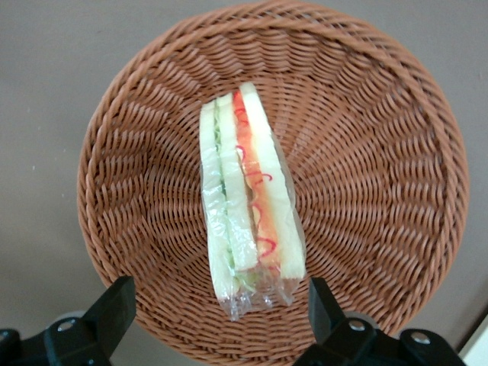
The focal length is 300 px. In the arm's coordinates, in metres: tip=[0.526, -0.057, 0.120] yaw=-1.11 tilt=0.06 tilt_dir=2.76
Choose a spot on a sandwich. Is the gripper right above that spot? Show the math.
Sandwich: pixel (248, 202)
Where the gripper would land: (224, 281)
Gap right in the image ≈ 0.015 m
Gap up in the image ≈ 0.041 m
Image right, in the arm's axes = (cos(yaw), sin(yaw)) = (cos(-1.11), sin(-1.11)) = (0.445, -0.896)
Image up, in the arm's axes = (-sin(yaw), cos(yaw)) = (0.896, 0.445)
Move = gap right * image right + gap up * image up = 0.015 * (0.445, -0.896) + 0.041 * (0.896, 0.445) = (0.043, 0.005) m
Target = tip + move = (0.526, -0.057) + (0.043, 0.005) = (0.569, -0.052) m
Distance to move = sqrt(0.043^2 + 0.005^2) = 0.043 m
Lined up (within 0.02 m)? 0.043 >= 0.02, so no
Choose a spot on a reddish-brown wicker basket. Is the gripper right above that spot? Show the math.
Reddish-brown wicker basket: pixel (381, 152)
Where the gripper would land: (224, 281)
Gap right in the image ≈ 0.125 m
Gap up in the image ≈ 0.061 m
Image right, in the arm's axes = (cos(yaw), sin(yaw)) = (cos(-1.11), sin(-1.11)) = (0.445, -0.896)
Image up, in the arm's axes = (-sin(yaw), cos(yaw)) = (0.896, 0.445)
Move = gap right * image right + gap up * image up = 0.125 * (0.445, -0.896) + 0.061 * (0.896, 0.445) = (0.110, -0.085) m
Target = tip + move = (0.526, -0.057) + (0.110, -0.085) = (0.636, -0.142) m
Distance to move = sqrt(0.110^2 + (-0.085)^2) = 0.139 m
Lined up (within 0.02 m)? 0.139 >= 0.02, so no
